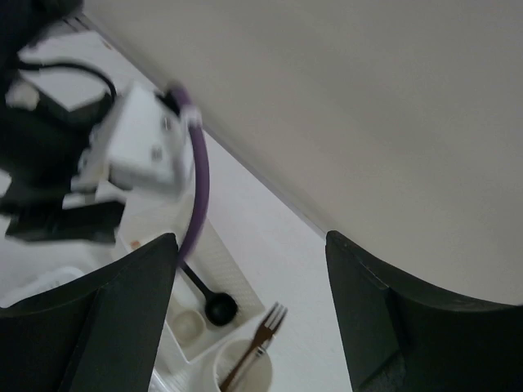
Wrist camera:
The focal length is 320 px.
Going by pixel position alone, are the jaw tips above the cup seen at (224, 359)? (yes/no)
yes
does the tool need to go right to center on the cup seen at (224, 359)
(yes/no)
no
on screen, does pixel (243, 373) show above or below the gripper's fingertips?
below
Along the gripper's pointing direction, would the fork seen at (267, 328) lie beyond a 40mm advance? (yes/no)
yes
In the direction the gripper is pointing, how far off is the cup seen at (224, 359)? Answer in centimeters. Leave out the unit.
2.4
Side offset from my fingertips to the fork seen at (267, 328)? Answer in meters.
right by 0.011
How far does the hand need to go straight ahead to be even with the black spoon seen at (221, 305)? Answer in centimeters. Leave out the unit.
10.0
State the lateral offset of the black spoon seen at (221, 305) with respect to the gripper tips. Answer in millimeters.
left by 55
